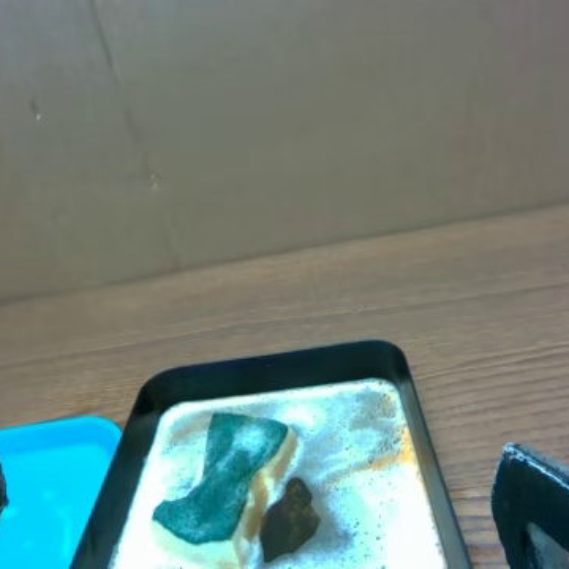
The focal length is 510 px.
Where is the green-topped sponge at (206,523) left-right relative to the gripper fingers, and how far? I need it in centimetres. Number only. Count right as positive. -2.1
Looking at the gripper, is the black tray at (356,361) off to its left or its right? right
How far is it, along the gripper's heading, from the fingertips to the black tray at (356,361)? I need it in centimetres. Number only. 23.7
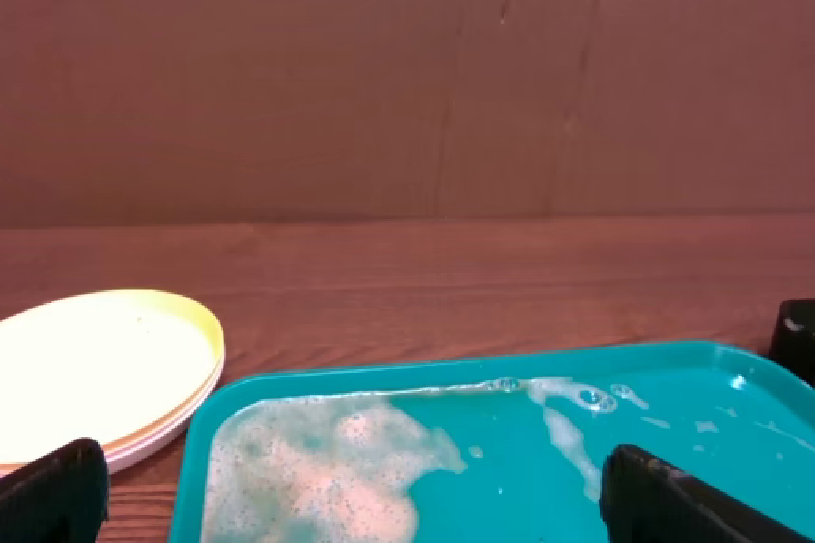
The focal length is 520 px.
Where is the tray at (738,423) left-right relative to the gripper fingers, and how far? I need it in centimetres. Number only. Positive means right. +25.4
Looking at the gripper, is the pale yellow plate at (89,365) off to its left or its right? left
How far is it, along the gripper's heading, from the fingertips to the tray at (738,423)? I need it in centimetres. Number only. 19.2
